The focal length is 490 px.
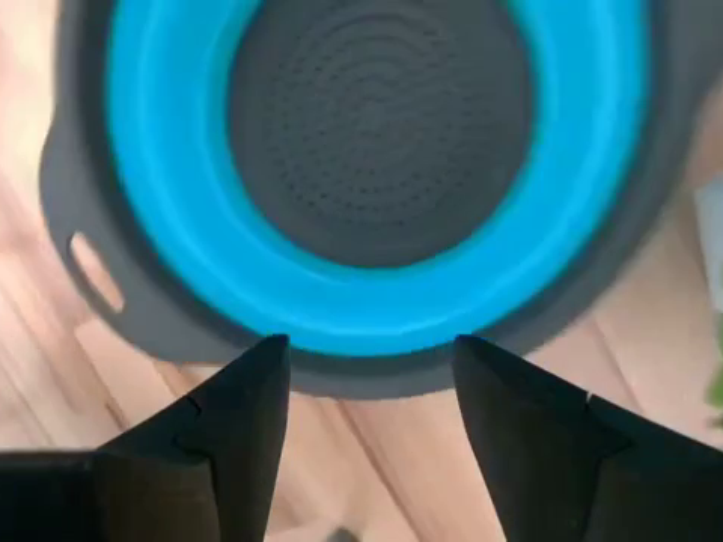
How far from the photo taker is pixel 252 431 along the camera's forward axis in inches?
2.89

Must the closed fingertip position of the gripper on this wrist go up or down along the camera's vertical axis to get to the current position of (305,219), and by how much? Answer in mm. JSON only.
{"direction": "up", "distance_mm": 45}

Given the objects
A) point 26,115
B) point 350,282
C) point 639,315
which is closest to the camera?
point 350,282

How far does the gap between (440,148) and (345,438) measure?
0.538 feet

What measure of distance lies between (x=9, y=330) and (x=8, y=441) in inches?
3.49

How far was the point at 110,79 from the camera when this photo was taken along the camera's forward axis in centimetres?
17.6

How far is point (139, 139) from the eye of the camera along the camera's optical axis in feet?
0.62

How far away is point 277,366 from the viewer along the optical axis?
0.288ft

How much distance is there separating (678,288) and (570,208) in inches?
3.43

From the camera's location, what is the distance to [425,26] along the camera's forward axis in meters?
0.21

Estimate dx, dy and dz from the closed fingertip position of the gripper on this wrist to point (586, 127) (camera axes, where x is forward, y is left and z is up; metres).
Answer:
(0.060, -0.073, 0.069)

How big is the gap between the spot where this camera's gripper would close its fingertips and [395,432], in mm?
171

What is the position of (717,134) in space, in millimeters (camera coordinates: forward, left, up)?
(205, -143, 55)

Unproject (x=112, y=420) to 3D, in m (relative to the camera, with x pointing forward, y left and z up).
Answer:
(0.302, 0.161, -0.097)

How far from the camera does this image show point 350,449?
0.898 ft

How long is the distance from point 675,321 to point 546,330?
0.09 meters

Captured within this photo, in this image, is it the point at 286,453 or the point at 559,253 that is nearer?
the point at 559,253

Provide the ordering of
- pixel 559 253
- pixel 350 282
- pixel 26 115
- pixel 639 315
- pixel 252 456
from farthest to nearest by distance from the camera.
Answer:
pixel 26 115 > pixel 639 315 > pixel 350 282 > pixel 559 253 > pixel 252 456

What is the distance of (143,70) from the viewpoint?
7.19 inches

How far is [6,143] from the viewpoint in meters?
0.27

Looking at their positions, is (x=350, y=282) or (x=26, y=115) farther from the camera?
(x=26, y=115)

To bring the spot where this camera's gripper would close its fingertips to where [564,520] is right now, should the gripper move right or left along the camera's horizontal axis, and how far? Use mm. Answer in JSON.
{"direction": "right", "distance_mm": 24}

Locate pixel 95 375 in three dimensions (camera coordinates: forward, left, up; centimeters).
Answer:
(29.6, 16.8, -6.6)

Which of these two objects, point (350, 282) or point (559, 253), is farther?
point (350, 282)

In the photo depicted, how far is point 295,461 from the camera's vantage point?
283mm

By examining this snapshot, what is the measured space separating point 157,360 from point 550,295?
0.731ft
